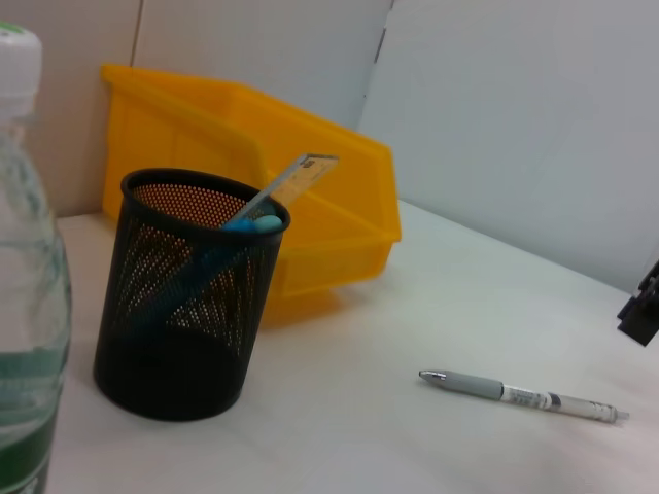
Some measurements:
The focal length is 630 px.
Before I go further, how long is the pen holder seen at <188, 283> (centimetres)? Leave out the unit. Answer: 13.0
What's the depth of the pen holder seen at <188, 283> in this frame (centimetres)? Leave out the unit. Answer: 28.5
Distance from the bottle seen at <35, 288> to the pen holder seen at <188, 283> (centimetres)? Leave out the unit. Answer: 13.3
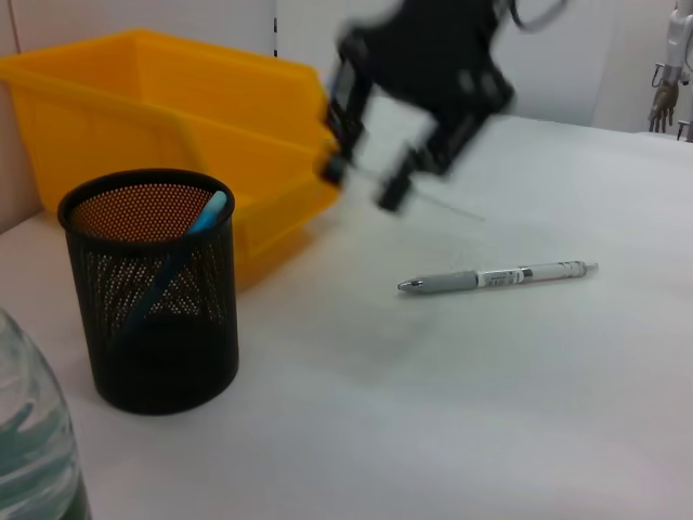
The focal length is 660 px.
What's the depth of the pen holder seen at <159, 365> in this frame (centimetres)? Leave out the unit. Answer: 33.2
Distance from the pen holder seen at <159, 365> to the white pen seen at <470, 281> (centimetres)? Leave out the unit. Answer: 22.2
